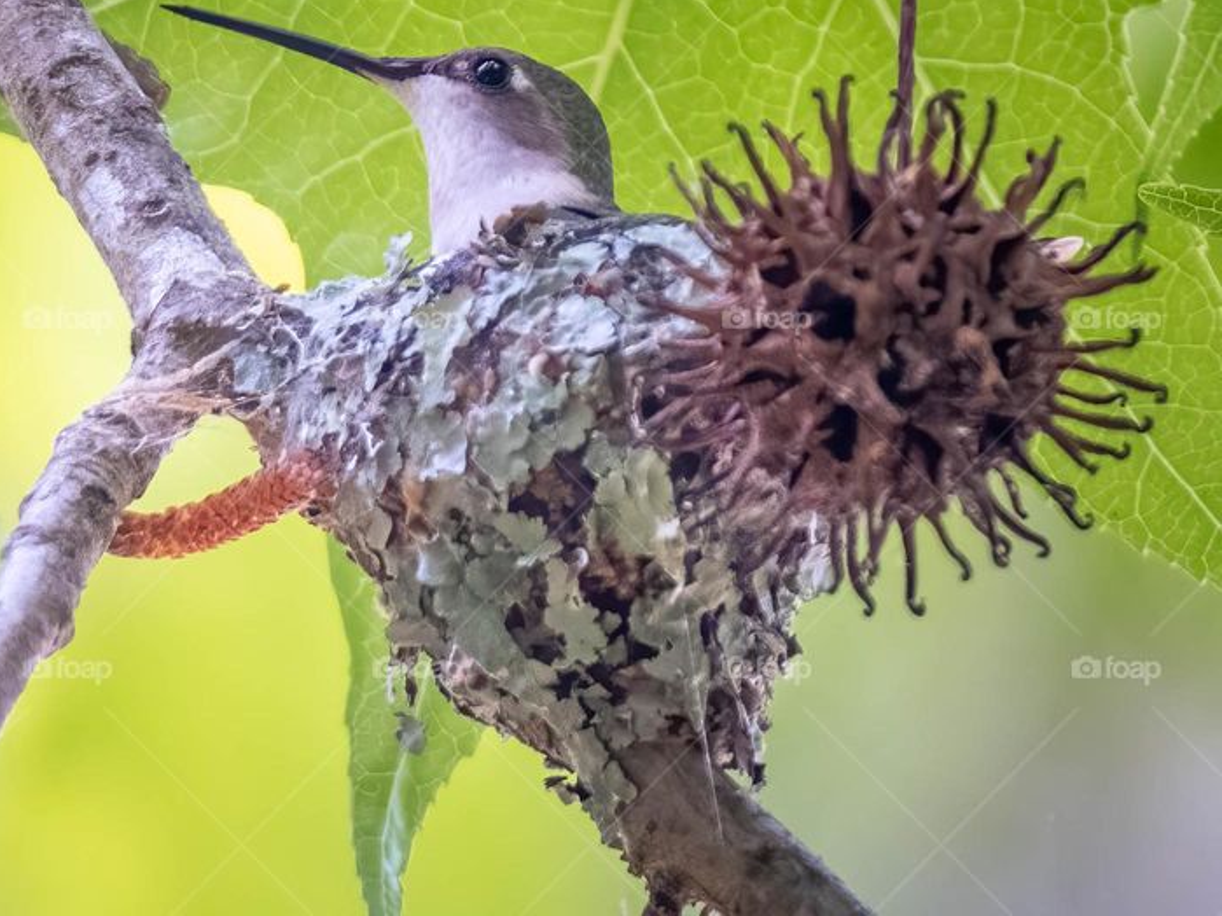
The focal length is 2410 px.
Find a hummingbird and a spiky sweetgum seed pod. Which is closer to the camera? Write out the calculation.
Hummingbird: pixel (479, 131), depth: about 18.8 cm
Spiky sweetgum seed pod: pixel (883, 352), depth: about 13.5 cm
Compare the depths: 13.5 < 18.8
Answer: spiky sweetgum seed pod
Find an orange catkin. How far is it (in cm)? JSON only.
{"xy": [221, 513], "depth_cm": 15.1}
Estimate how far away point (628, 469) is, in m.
0.15
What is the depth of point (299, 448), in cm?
15.5
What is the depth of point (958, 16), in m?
0.18
